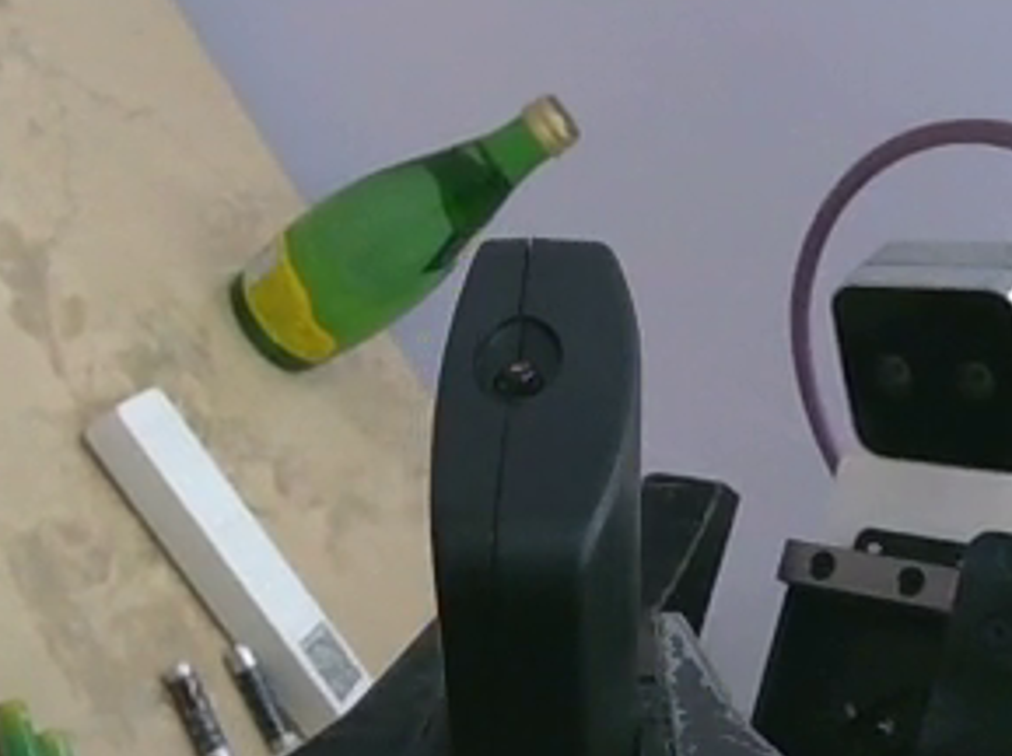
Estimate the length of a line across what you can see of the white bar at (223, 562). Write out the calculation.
Real span ≈ 3.6 cm
Endpoints: (193, 585), (266, 532)
Span in pixels = √((266 − 193)² + (585 − 532)²) = 90 px
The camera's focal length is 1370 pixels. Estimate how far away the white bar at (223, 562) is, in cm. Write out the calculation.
Depth = focal length × real span / span in pixels = 1370 × 3.6 / 90 = 54.8 cm
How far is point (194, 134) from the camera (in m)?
0.733
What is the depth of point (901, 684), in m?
0.269
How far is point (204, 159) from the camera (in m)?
0.726
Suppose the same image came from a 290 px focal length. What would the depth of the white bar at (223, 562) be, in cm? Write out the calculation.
Depth = focal length × real span / span in pixels = 290 × 3.6 / 90 = 11.6 cm
